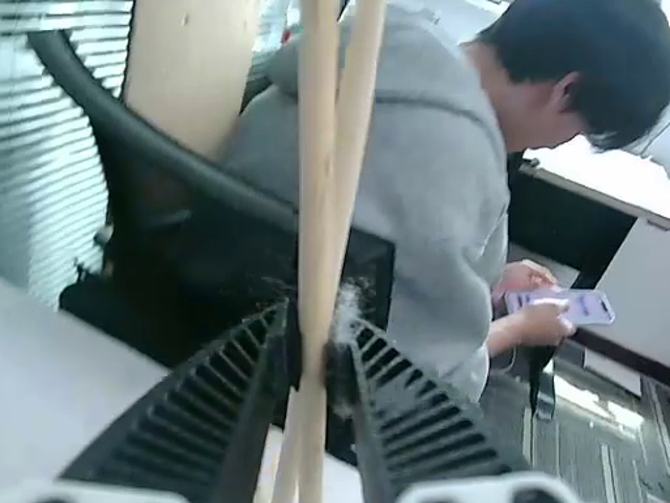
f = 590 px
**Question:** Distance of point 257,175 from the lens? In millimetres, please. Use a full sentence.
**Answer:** Looking through the camera, point 257,175 is about 741 millimetres away.

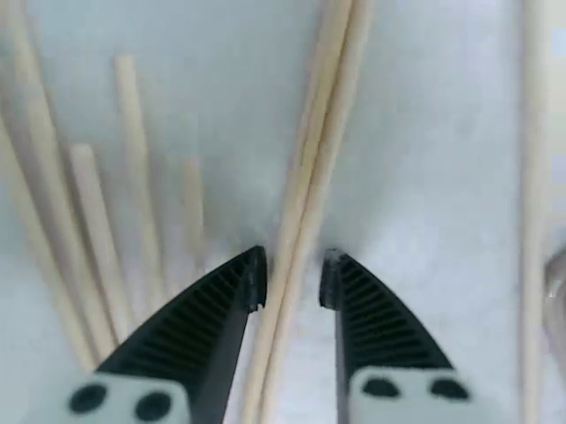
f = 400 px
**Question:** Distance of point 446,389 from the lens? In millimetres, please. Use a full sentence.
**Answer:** Looking through the camera, point 446,389 is about 77 millimetres away.

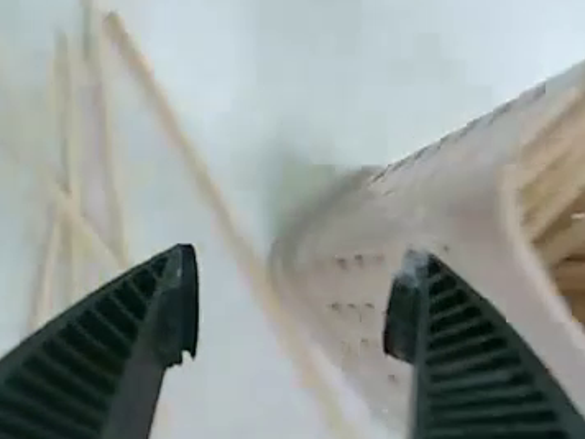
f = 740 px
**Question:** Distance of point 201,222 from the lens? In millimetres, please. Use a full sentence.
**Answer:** Looking through the camera, point 201,222 is about 296 millimetres away.

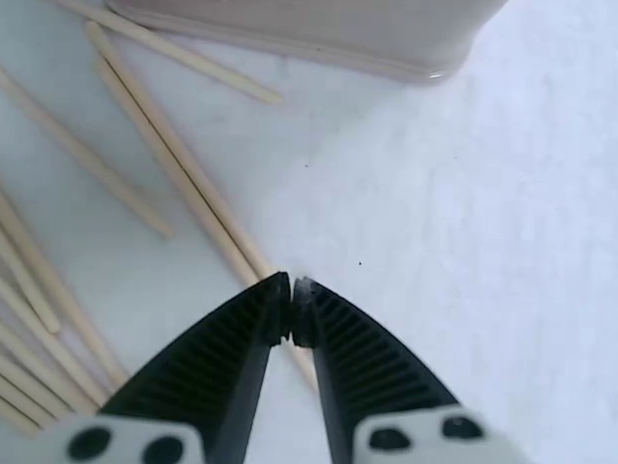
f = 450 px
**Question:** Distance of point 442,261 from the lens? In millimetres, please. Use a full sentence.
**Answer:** Looking through the camera, point 442,261 is about 179 millimetres away.

